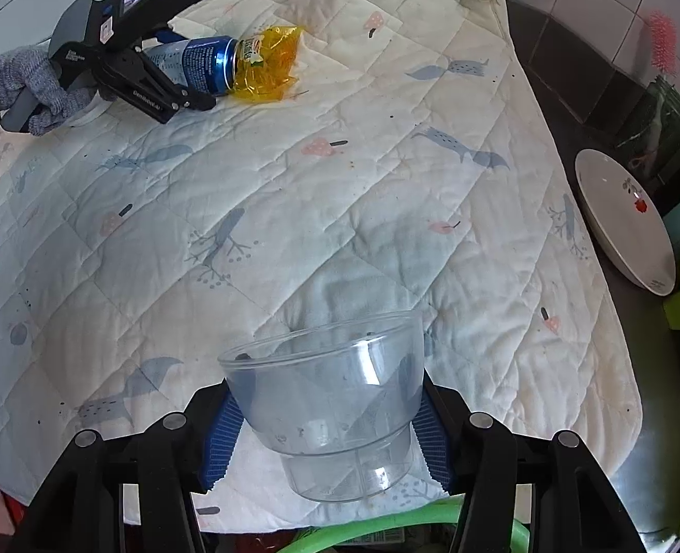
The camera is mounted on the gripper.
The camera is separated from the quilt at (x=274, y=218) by 211 mm.
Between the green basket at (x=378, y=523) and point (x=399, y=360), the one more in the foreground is point (x=399, y=360).
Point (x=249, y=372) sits 88 mm from the camera.
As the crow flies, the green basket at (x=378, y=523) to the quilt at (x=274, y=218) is 221 mm.
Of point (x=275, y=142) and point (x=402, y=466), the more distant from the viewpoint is point (x=275, y=142).
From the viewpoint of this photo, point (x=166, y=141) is 242 mm away.
